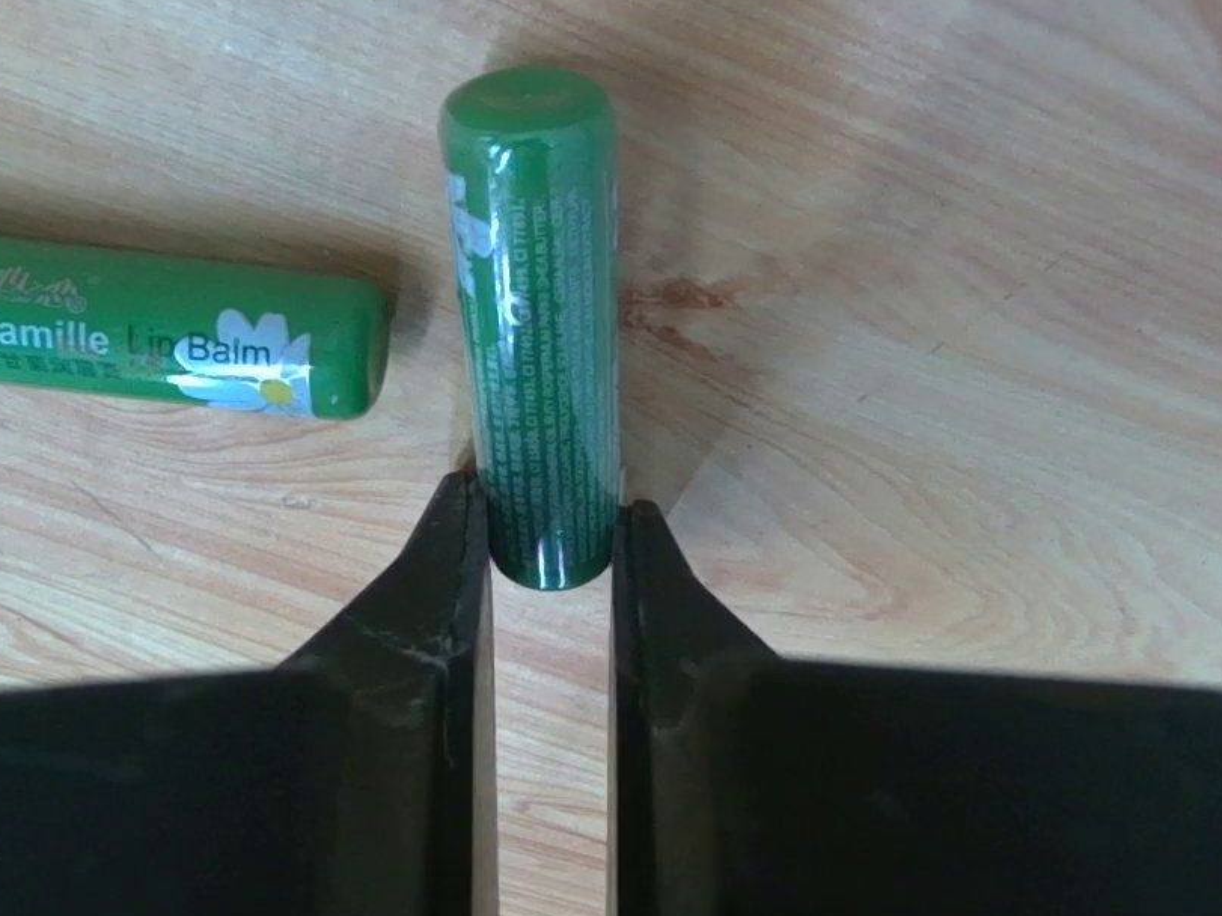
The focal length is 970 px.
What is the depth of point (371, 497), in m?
0.153
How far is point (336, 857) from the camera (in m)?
0.055
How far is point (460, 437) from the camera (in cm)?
14.4
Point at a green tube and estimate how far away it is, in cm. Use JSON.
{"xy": [529, 118], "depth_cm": 9.7}
